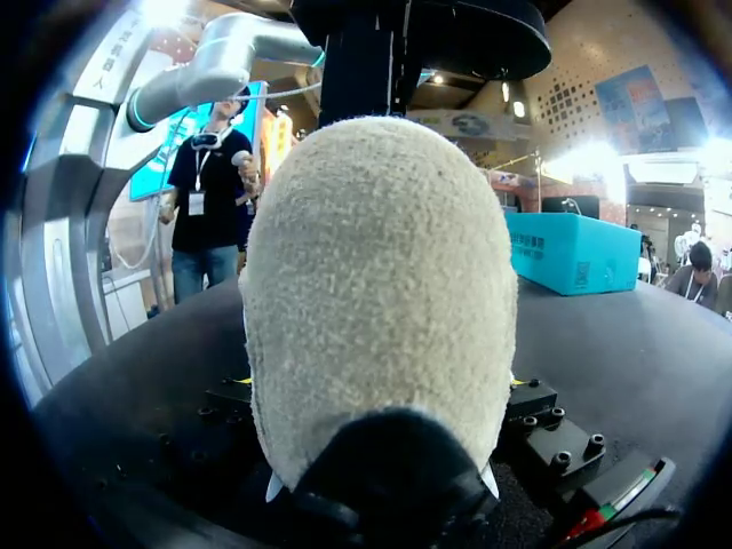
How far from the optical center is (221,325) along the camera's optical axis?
0.765 feet

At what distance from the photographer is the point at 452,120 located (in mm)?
5285

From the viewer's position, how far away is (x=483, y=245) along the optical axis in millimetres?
49

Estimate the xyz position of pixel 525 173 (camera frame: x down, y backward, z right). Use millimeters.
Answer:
(-2707, -4816, 3581)

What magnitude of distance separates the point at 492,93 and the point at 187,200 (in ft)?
22.947

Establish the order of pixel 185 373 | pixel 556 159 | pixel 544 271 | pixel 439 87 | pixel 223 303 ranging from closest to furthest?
pixel 185 373 → pixel 223 303 → pixel 544 271 → pixel 556 159 → pixel 439 87

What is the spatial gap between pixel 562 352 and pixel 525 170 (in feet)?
21.000

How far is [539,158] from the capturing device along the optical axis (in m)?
4.435

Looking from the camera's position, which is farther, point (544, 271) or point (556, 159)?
point (556, 159)

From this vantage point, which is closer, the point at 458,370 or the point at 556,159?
the point at 458,370

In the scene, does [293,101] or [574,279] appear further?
[293,101]

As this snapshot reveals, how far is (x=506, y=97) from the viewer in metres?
4.236

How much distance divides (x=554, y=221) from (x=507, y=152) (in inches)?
248.57

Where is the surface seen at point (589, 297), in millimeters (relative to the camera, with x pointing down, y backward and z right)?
(29, -309, 368)

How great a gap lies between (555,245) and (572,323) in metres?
0.183

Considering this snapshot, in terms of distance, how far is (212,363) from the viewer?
0.525 ft

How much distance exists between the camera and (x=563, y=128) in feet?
11.830

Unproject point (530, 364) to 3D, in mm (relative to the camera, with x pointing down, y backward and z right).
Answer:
(69, -165, 123)

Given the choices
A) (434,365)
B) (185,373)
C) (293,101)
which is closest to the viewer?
(434,365)

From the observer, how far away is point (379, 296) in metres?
0.043

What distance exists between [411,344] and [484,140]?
6868 mm

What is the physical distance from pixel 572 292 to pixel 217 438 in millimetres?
468

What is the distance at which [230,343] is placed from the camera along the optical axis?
7.67 inches
